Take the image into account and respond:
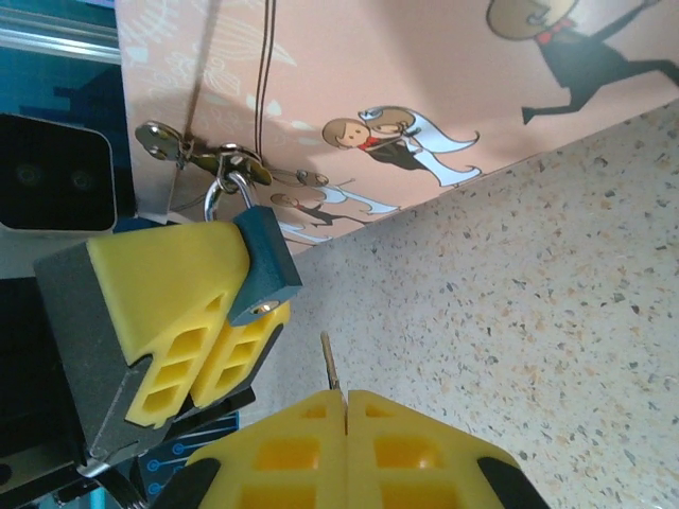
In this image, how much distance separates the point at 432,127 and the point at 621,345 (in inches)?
3.60

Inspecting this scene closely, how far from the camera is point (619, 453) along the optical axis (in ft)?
0.410

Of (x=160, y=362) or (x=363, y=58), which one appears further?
(x=160, y=362)

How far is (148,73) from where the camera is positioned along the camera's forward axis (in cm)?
8.5

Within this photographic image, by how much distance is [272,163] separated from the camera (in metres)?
0.117

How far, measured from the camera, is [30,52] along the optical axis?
0.646m

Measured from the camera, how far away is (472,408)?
0.596ft

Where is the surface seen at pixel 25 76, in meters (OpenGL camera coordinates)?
(-0.492, 0.284, -0.642)

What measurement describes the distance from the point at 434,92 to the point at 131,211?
151 mm

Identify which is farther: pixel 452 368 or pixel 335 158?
pixel 452 368

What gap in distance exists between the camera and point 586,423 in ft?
0.441

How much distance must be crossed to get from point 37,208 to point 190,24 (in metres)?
0.117

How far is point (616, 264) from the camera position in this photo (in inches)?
4.90

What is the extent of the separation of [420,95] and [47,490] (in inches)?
5.98

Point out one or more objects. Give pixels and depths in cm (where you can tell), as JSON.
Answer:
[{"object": "hasp", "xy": [228, 163], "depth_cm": 11.5}, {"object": "padlock", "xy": [266, 258], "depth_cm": 10.3}, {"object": "key", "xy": [331, 364]}]

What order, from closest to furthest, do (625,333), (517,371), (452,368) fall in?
(625,333) < (517,371) < (452,368)

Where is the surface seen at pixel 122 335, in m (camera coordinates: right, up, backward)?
(-0.052, -0.018, -0.097)

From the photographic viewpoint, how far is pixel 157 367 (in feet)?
0.343
